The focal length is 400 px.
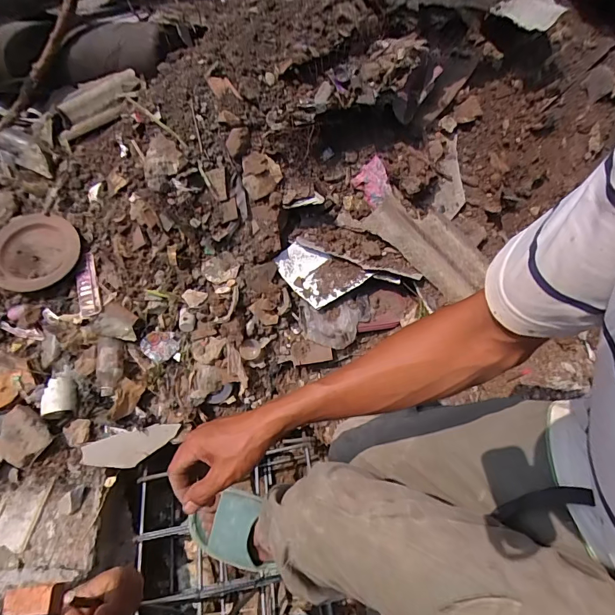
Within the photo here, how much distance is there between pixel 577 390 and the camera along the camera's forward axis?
849 millimetres

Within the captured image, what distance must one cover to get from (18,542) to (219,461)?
644 mm

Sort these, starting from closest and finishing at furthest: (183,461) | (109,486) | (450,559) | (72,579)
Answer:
1. (450,559)
2. (183,461)
3. (72,579)
4. (109,486)

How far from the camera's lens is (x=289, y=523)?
368 mm

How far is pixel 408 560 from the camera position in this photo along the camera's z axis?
1.103 ft

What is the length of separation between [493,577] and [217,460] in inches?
10.60

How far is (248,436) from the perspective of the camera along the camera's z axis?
0.42 metres

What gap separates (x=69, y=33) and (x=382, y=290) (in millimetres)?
947

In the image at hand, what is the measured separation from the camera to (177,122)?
2.626 feet

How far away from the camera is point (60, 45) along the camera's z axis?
37.74 inches

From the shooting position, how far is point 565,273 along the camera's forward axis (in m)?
0.30

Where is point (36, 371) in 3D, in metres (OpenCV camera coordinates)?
(-0.577, 0.135, 0.845)

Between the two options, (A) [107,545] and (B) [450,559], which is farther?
(A) [107,545]

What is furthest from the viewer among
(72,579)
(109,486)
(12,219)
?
(12,219)

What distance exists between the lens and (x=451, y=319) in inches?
15.97

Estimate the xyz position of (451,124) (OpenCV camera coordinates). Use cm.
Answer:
(30.9, -39.3, 85.4)

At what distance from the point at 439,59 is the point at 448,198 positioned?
268 millimetres

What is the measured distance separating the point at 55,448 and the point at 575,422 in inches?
36.72

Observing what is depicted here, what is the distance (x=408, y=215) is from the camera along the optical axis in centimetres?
80.9

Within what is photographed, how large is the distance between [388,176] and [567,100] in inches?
18.27

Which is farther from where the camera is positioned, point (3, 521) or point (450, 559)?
point (3, 521)

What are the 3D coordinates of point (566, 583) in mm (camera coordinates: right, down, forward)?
(216, 230, 331)

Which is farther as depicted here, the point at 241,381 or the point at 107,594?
the point at 241,381
